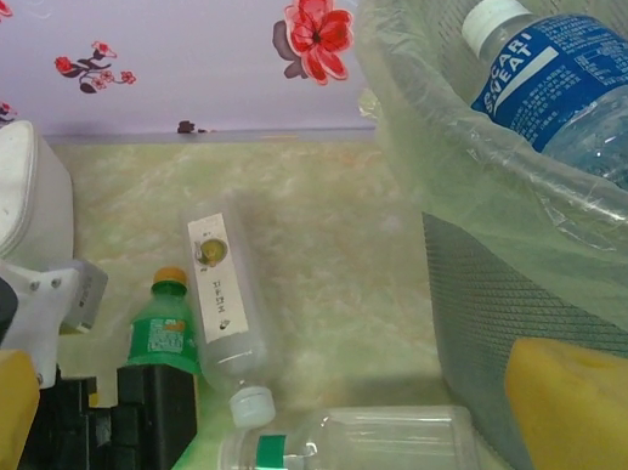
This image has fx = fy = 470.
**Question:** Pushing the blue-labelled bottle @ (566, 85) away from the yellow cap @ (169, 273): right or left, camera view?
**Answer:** Right

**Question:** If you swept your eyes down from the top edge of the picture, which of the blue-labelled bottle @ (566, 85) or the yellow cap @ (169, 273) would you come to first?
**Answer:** The blue-labelled bottle

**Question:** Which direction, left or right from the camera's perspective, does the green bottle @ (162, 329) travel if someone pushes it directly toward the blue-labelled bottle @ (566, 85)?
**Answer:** Right

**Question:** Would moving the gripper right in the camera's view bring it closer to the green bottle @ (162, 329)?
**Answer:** No

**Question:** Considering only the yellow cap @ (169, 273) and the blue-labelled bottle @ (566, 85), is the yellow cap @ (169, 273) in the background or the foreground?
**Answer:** The background

